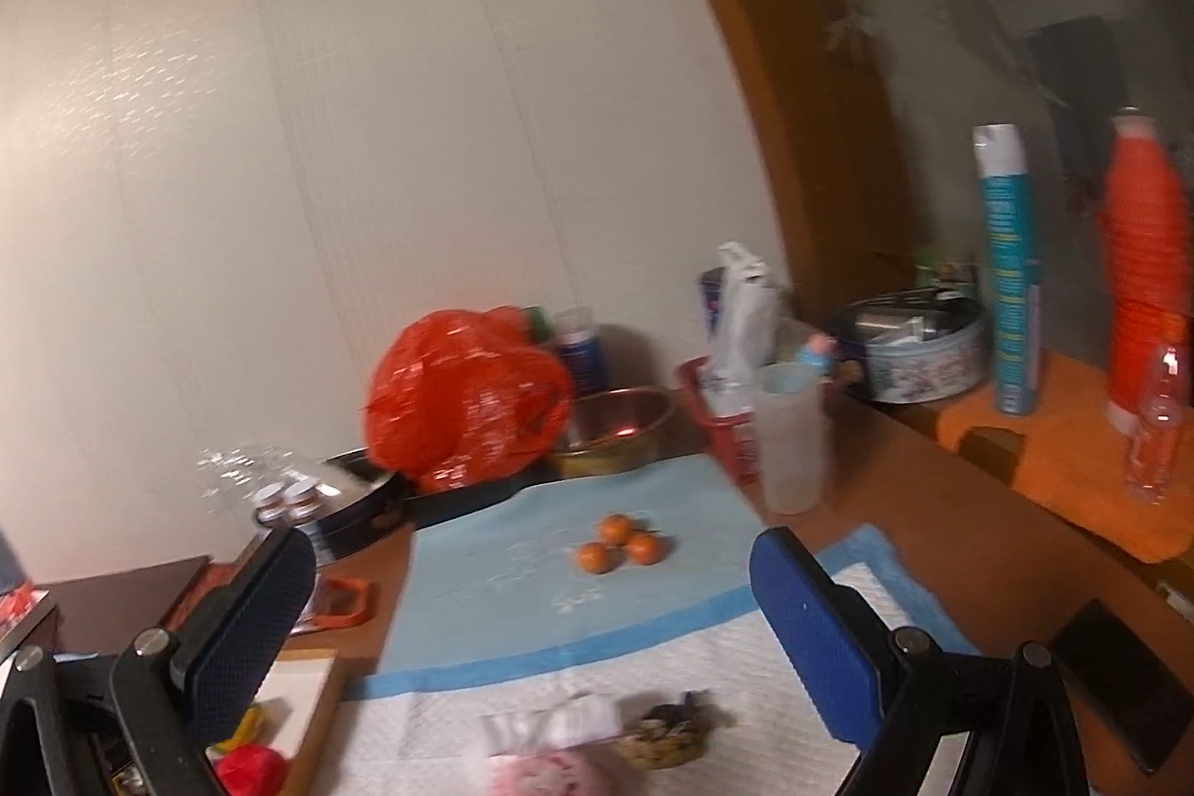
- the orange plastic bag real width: 0.27 meters
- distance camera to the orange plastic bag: 0.66 meters
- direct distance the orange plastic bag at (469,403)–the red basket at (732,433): 0.32 meters
